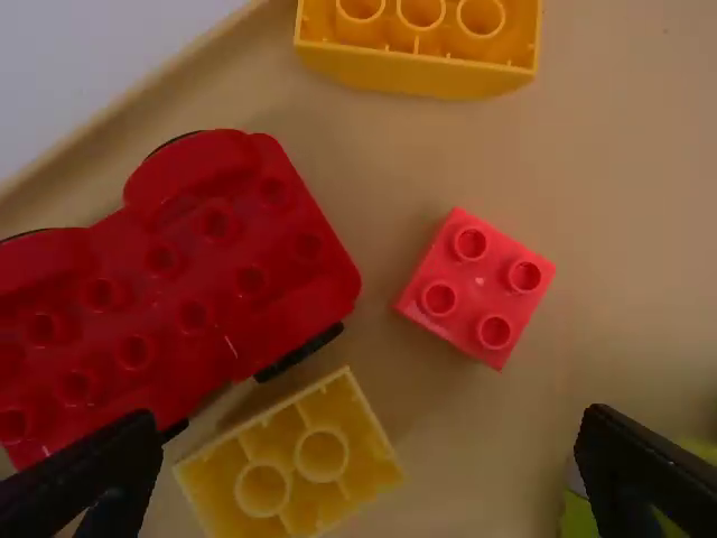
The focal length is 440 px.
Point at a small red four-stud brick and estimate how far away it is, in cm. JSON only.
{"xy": [476, 287], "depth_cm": 11.5}
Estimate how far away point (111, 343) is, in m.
0.107
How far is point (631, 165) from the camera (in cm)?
14.1
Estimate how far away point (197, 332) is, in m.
0.108
